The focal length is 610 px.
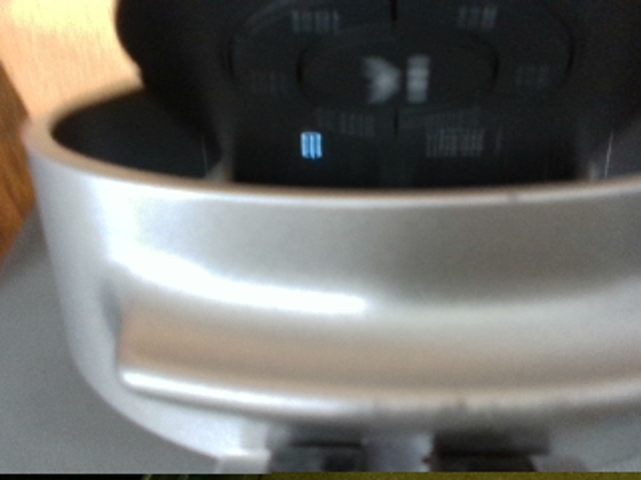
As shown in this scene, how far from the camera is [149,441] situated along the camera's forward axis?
389mm

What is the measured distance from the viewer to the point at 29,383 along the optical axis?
429 millimetres

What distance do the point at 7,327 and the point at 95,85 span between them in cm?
22.3

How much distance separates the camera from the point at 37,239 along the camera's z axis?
21.26 inches

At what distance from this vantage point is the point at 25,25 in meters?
0.512

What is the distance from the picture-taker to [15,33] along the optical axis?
1.700ft

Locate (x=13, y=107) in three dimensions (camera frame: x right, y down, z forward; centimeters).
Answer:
(-28.8, -12.0, 55.9)

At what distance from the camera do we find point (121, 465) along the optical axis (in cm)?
38.1

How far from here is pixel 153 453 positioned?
385mm

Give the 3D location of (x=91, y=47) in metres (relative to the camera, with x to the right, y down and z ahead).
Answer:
(-0.203, -0.162, 0.521)

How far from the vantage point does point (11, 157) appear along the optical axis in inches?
21.84

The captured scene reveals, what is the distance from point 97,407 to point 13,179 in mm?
259

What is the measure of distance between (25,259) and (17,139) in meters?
0.118

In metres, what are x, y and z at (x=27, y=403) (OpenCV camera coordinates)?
(-0.205, 0.111, 0.417)

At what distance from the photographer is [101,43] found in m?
0.518
